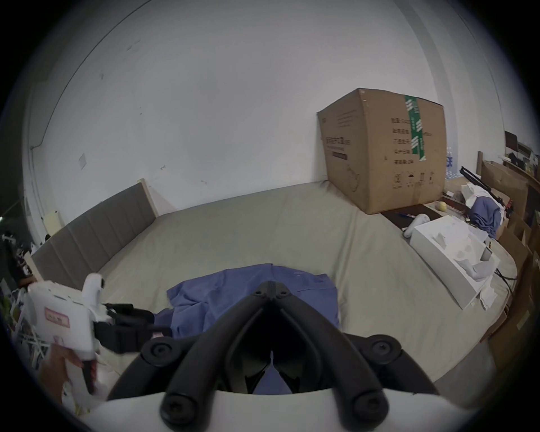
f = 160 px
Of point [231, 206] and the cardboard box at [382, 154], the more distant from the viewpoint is point [231, 206].
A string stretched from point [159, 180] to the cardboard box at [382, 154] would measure 1532mm.
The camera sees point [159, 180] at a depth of 1146mm.
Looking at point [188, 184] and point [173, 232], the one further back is point [188, 184].
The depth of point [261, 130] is 995mm.
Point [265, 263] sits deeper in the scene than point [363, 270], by 114mm.
